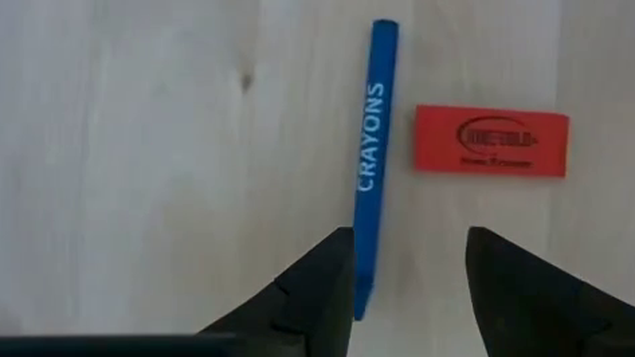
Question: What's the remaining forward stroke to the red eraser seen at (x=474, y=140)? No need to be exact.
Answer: 0.03 meters more.

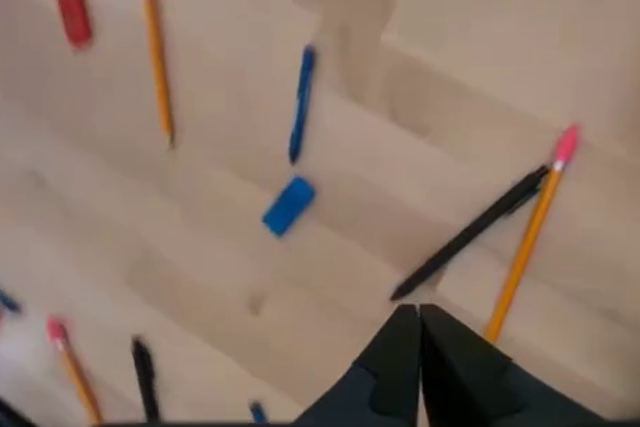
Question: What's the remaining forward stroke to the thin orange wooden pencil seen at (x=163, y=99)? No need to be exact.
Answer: 0.29 meters more.

